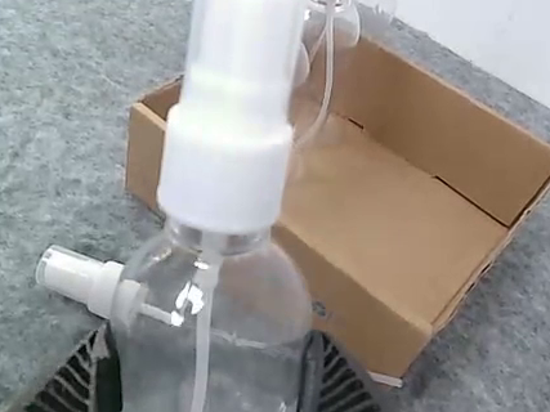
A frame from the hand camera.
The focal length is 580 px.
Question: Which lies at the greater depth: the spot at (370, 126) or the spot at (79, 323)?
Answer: spot at (370, 126)

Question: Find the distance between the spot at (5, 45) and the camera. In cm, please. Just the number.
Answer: 33.9

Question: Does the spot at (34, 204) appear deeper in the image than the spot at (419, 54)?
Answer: no

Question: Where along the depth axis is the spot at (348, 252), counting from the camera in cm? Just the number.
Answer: 29.5

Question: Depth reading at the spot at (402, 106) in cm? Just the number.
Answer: 34.1

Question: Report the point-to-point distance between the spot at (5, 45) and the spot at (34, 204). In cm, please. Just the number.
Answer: 12.9

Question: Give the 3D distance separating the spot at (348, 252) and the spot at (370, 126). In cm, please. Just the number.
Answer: 9.8

